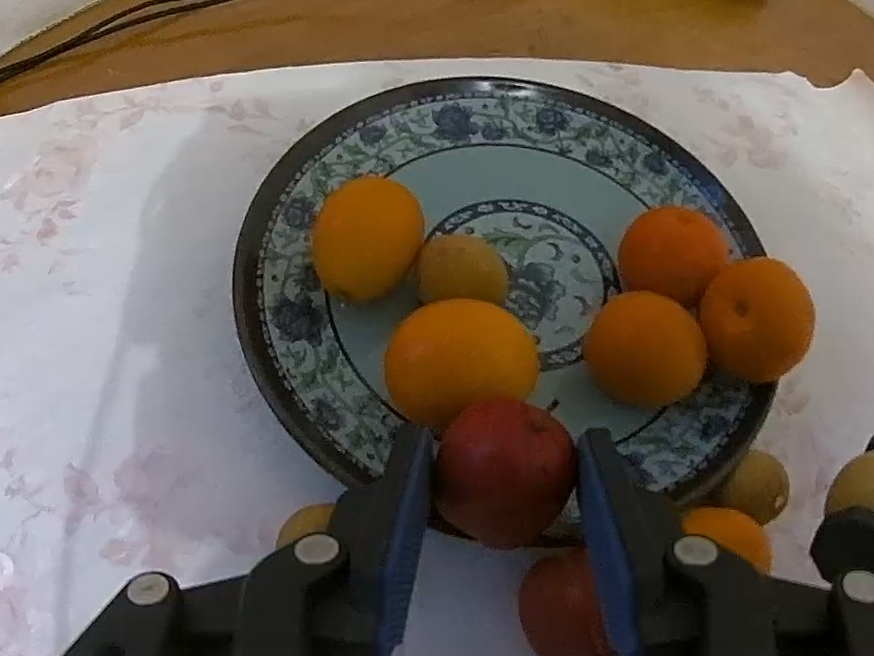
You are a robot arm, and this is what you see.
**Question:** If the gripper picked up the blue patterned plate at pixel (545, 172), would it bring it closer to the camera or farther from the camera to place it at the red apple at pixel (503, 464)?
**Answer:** closer

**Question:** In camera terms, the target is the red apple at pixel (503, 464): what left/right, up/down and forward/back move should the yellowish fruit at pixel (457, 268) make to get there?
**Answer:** 0.012 meters to the right; 0.041 meters down; 0.046 meters back

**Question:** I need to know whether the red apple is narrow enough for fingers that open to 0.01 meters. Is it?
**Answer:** no

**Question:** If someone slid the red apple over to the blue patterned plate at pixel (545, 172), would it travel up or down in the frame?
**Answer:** up

